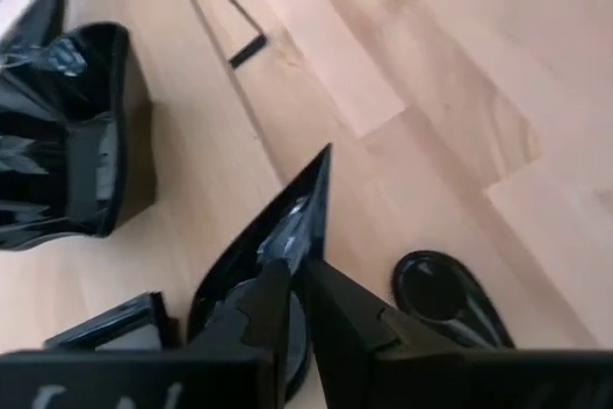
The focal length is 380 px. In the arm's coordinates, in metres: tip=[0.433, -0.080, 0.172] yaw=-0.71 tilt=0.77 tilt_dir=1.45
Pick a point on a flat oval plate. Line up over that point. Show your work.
Flat oval plate: pixel (442, 289)
Where the gripper would land: (402, 300)
Offset right in the picture ≈ 0.027 m
Offset up in the picture ≈ 0.006 m
Picture right, in the arm's axes = (cos(yaw), sin(yaw)) = (cos(-0.71), sin(-0.71)) = (0.758, -0.652)
Picture up, in the arm's axes = (-sin(yaw), cos(yaw)) = (0.652, 0.758)
Move = offset right × picture right + offset up × picture up = 0.027 × (0.758, -0.652) + 0.006 × (0.652, 0.758) = (0.024, -0.013) m
Goal = tip + move = (0.433, -0.080) + (0.024, -0.013) = (0.457, -0.093) m
Length of the move = √(0.024² + (-0.013)²) = 0.027 m
Lined up before moving (within 0.02 m)? 0.027 ≥ 0.02, so no
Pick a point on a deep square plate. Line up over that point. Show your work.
Deep square plate: pixel (65, 128)
Where the gripper would land: (402, 300)
Offset right in the picture ≈ -0.130 m
Offset up in the picture ≈ 0.082 m
Picture right, in the arm's axes = (cos(yaw), sin(yaw)) = (cos(-0.71), sin(-0.71)) = (0.758, -0.652)
Picture up, in the arm's axes = (-sin(yaw), cos(yaw)) = (0.652, 0.758)
Move = offset right × picture right + offset up × picture up = -0.130 × (0.758, -0.652) + 0.082 × (0.652, 0.758) = (-0.045, 0.147) m
Goal = tip + move = (0.433, -0.080) + (-0.045, 0.147) = (0.388, 0.067) m
Length of the move = √((-0.045)² + 0.147²) = 0.154 m
Lined up before moving (within 0.02 m)? 0.154 ≥ 0.02, so no
